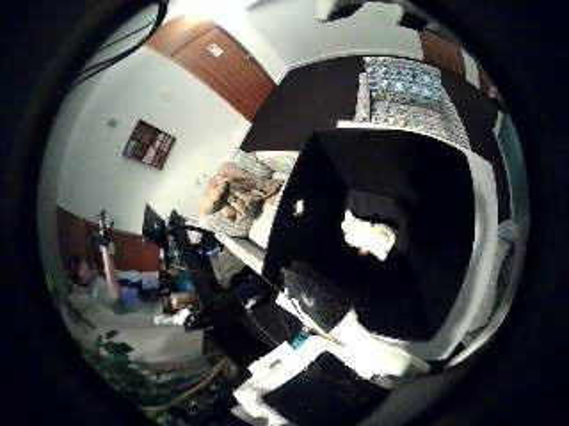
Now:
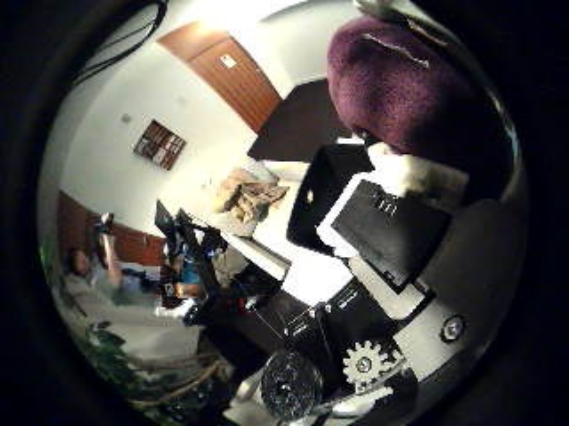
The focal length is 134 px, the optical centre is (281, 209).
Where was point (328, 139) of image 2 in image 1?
[327, 123]
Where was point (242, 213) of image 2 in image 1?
[234, 213]
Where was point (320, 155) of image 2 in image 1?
[312, 145]
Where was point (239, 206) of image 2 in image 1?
[229, 205]
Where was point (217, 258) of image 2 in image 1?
[215, 257]
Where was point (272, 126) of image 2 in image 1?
[267, 113]
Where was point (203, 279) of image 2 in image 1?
[197, 289]
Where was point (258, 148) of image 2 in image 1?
[252, 137]
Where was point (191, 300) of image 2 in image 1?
[186, 310]
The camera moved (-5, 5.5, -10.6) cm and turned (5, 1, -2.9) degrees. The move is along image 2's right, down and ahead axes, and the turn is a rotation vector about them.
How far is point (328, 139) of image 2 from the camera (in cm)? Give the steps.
Same point in image 1: (327, 123)
Lens distortion: too large to triangulate
Estimated depth ~ 165.4 cm
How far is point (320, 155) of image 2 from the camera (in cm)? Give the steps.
Same point in image 1: (312, 145)
Lens distortion: small
Corrected for the turn = (312, 145) rotated by (-5, -1, 2.9) degrees = (311, 161)
Shift in x = 311 - 320 = -9 px, too small to triangulate
Estimated depth ~ 34.8 cm
